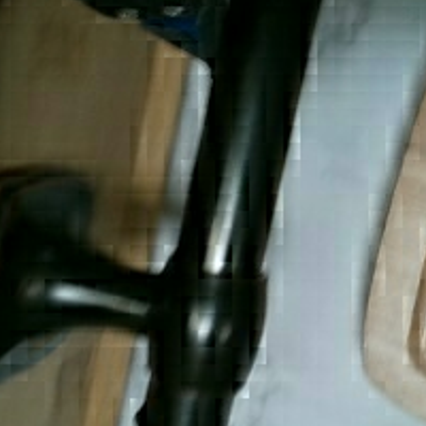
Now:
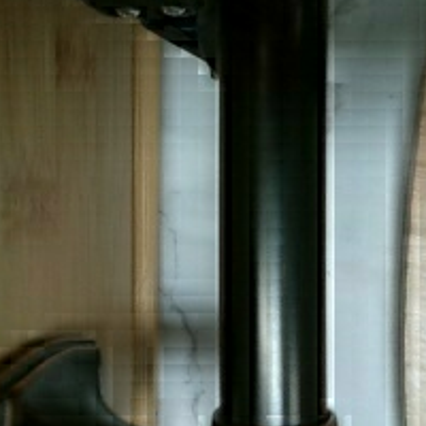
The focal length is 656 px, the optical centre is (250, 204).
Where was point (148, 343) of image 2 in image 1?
[148, 208]
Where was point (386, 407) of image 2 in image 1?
[353, 304]
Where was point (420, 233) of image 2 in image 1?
[415, 154]
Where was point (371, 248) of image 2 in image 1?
[369, 161]
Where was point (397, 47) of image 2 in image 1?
out of view
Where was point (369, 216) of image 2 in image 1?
[373, 132]
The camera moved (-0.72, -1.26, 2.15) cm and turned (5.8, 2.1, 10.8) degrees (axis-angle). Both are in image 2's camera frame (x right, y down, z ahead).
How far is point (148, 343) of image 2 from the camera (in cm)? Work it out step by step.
Same point in image 1: (148, 208)
Lens distortion: small
With the camera's turn undone = (148, 208) rotated by (-5.8, -2.1, -10.8) degrees = (131, 296)
Disparity in y = 296 - 343 = -47 px
Pixels from centre = 296 - 204 = 92 px
Depth = (focal length * move down - pixels from centre * move ahead) / disparity = (656 * (-1.26) - 92 * 2.15) / (-47) = (-826.56 - 197.8) / (-47) = -1024.36 / (-47) = 21.8 cm
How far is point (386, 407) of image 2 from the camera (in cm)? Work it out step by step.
Same point in image 1: (353, 304)
Lens distortion: small
With the camera's turn undone = (353, 304) rotated by (-5.8, -2.1, -10.8) degrees = (354, 353)
Disparity in y = 353 - 407 = -54 px
Pixels from centre = 353 - 204 = 149 px
Depth = (focal length * move down - pixels from centre * move ahead) / disparity = (656 * (-1.26) - 149 * 2.15) / (-54) = (-826.56 - 320.35) / (-54) = -1146.91 / (-54) = 21.2 cm
